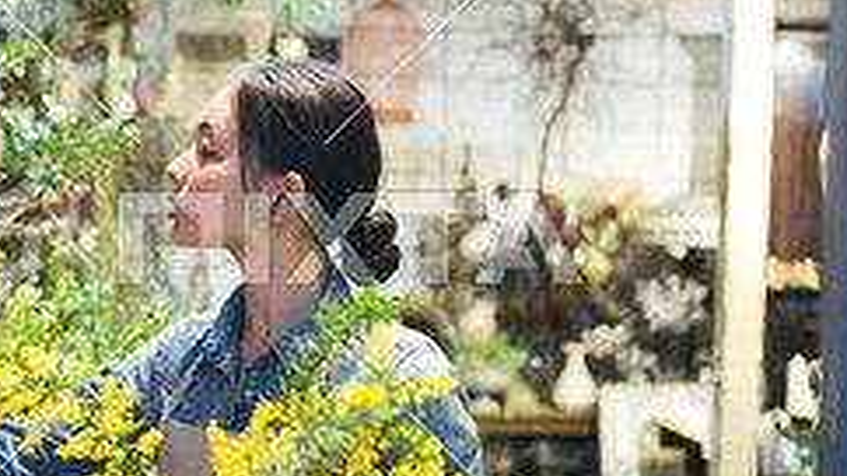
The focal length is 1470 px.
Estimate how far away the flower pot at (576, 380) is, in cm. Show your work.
Edge pixels: (574, 341), (574, 410)
Real size ≈ 31.7 cm
Size in the image = 410 - 341 = 69 px
Depth = focal length × real size / size in the image = 1470 × 31.7 / 69 = 675.3 cm
